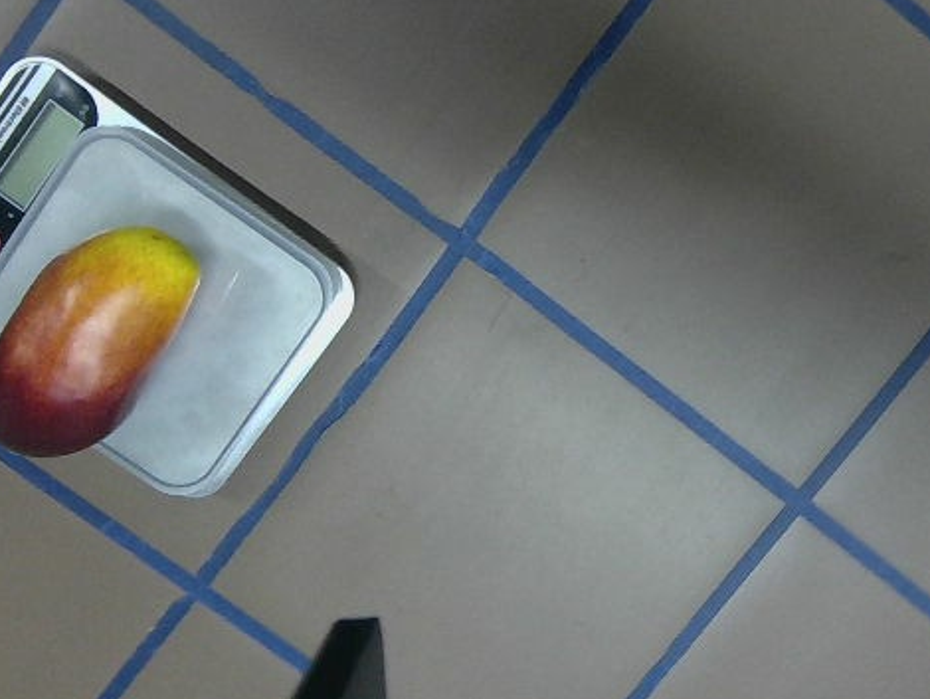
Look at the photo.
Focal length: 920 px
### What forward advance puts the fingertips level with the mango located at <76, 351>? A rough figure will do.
24 cm.

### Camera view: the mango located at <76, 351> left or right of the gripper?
Left.

